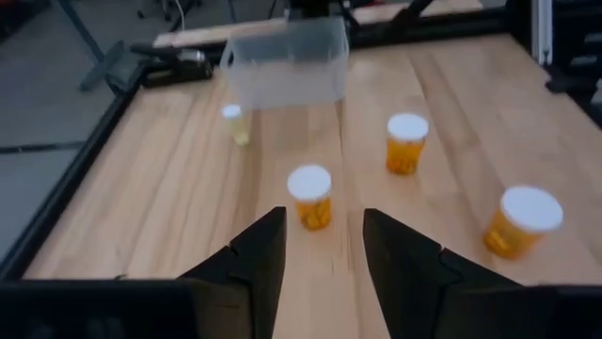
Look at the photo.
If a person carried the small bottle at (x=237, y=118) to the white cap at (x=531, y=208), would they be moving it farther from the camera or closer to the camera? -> closer
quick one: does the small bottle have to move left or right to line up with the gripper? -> right
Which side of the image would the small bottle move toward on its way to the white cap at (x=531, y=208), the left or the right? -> right
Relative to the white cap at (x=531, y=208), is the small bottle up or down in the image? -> up
